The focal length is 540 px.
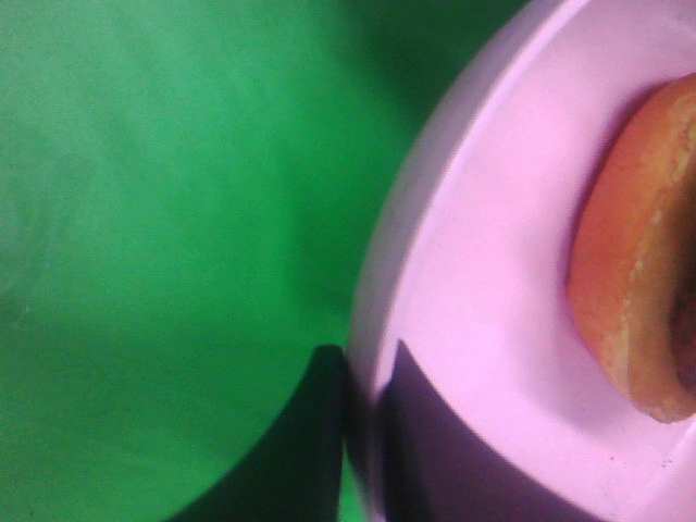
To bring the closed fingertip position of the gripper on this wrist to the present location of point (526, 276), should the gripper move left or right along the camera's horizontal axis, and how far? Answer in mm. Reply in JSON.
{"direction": "right", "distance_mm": 47}

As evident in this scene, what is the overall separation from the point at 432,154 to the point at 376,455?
0.050m

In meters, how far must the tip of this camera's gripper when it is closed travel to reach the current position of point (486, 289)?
0.042

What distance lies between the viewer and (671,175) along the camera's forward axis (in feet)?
0.434

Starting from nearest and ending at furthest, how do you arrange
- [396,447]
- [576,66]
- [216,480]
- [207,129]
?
[396,447] → [576,66] → [207,129] → [216,480]

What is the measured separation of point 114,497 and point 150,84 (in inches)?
5.96

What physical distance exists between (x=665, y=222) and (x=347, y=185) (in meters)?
0.122

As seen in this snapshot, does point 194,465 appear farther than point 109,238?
Yes

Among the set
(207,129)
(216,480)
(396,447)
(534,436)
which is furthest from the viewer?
(216,480)

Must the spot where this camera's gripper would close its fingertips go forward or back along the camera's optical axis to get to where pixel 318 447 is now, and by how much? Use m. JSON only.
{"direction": "back", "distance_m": 0.043}

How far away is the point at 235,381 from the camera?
0.221 metres

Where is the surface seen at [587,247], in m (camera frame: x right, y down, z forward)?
(0.064, 0.002, 0.145)

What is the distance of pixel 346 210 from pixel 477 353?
4.16 inches

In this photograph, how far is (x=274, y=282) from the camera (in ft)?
0.719

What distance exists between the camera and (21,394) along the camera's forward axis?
0.590 ft

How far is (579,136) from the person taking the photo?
0.137 metres

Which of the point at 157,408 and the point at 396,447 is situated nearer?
the point at 396,447

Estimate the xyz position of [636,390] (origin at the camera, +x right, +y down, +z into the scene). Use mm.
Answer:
(74, 39, 141)

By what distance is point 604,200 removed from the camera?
143 millimetres

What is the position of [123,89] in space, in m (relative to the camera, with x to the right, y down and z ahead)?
(-0.070, -0.047, 0.171)

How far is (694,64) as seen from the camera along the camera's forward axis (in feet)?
0.472

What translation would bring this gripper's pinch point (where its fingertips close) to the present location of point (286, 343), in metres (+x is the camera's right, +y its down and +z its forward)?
(-0.026, 0.012, 0.110)

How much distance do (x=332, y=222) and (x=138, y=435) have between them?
0.359 ft

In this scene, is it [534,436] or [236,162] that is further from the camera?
[236,162]

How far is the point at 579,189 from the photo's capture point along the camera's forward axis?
0.145 metres

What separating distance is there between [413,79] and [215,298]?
12.1 cm

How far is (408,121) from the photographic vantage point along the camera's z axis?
23.4 centimetres
